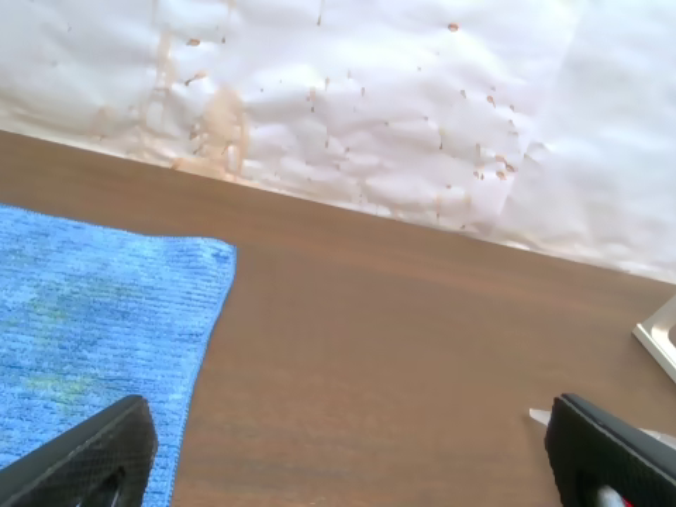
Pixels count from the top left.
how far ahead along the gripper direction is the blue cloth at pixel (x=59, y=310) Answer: 7.5 inches
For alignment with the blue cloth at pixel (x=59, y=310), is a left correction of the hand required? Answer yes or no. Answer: yes
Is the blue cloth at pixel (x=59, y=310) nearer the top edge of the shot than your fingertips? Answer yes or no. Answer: yes
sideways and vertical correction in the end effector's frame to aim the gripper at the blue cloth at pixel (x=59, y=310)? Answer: left: 8.4 inches; down: 4.3 inches
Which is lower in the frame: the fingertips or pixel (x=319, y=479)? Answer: pixel (x=319, y=479)
